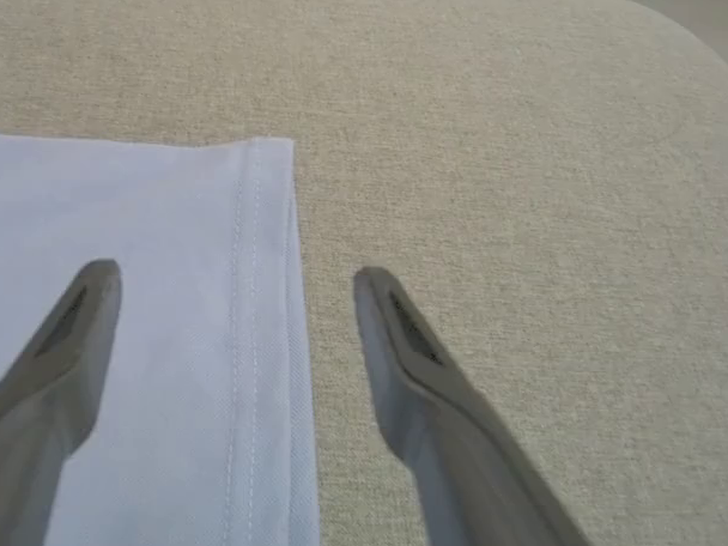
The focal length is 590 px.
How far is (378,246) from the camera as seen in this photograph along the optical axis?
23.0cm

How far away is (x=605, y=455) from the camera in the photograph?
0.699 ft

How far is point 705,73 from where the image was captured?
14.64 inches

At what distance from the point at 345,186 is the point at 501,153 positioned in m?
0.08

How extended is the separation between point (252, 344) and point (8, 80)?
6.44 inches

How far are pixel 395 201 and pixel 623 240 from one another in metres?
0.09

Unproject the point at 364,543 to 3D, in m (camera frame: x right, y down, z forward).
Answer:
(-0.001, 0.075, 0.176)

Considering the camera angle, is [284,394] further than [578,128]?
No

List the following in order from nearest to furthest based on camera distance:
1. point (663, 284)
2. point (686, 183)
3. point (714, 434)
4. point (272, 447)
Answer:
point (272, 447), point (714, 434), point (663, 284), point (686, 183)

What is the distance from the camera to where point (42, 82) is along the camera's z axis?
233 mm

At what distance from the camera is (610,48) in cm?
35.7

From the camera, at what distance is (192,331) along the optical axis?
189 millimetres

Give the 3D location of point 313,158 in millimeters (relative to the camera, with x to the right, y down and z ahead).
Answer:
(-21, -47, 246)

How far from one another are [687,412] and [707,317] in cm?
4.5

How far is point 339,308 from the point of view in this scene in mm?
210

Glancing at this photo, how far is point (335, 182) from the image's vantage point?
0.792 ft

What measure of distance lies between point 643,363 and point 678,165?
11.7cm

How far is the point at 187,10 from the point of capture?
11.43 inches

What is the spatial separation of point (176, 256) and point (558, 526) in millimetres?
160

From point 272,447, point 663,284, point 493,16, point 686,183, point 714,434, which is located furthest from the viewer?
point 493,16

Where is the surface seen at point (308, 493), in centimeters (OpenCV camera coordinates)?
(-1.6, 6.3, 17.6)

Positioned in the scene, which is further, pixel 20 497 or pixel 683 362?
pixel 683 362
